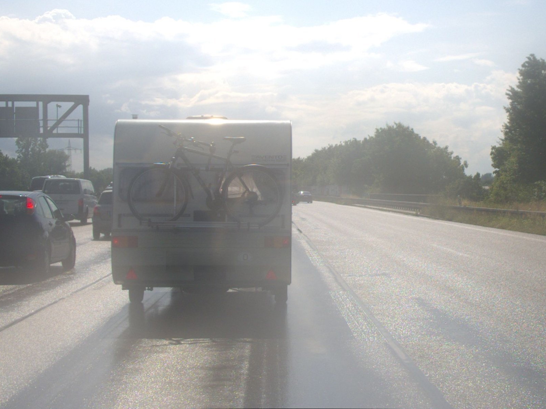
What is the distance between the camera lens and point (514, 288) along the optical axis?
18.2 meters

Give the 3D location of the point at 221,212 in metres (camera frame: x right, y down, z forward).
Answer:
(-0.59, 0.09, 13.46)

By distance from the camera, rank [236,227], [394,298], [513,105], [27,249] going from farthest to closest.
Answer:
[513,105], [27,249], [394,298], [236,227]

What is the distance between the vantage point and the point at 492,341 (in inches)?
466

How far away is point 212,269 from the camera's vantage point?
1373 centimetres

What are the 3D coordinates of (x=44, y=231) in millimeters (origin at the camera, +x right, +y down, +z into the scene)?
(-3722, 439, 19150)

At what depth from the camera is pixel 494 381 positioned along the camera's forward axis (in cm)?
933

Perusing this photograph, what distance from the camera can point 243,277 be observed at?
13.7m

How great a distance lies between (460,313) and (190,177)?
3797 mm

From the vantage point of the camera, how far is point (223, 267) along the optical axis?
13.8 meters

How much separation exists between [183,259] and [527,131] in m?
51.4

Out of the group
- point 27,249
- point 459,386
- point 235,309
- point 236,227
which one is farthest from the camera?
point 27,249

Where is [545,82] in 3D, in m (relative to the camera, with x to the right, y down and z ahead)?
(14.32, -6.40, 61.34)

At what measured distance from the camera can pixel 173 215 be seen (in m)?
13.6

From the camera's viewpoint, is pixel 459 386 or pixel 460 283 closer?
pixel 459 386

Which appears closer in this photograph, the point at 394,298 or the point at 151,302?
the point at 151,302

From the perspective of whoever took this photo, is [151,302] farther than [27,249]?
No

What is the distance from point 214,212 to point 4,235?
650cm

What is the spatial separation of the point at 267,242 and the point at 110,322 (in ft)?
6.70

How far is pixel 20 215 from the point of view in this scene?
19.1 m

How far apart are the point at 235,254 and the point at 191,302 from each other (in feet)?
2.88

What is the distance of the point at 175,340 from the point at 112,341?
217 centimetres

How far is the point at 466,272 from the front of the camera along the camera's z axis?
71.1ft
